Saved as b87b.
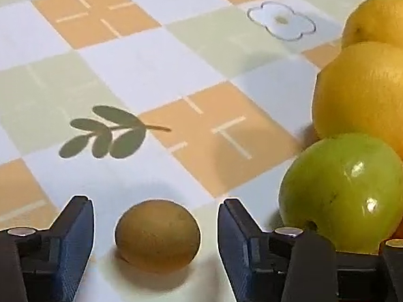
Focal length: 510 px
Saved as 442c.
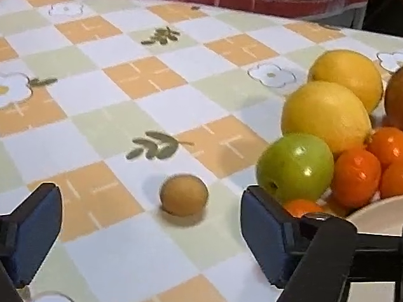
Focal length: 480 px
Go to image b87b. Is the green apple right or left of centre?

right

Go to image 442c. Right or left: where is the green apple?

right

